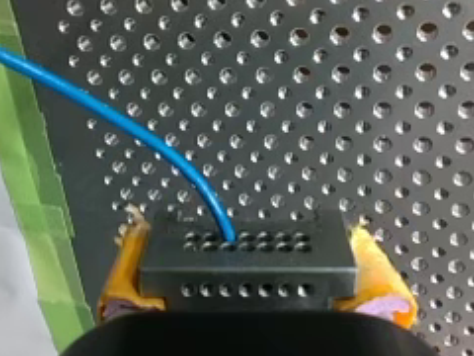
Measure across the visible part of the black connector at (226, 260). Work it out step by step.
True size: about 4.1 cm
Edge pixels: (141, 260), (352, 260)
Size in pixels = 352 - 141 = 211 px
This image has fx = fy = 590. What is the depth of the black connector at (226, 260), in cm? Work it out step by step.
Distance = focal length * true size / size in pixels = 590 * 4.1 / 211 = 11.5 cm
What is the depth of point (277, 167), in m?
0.343
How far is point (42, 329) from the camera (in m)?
0.485
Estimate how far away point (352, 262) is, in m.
0.114
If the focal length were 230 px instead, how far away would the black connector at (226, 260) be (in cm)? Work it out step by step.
Distance = focal length * true size / size in pixels = 230 * 4.1 / 211 = 4.5 cm
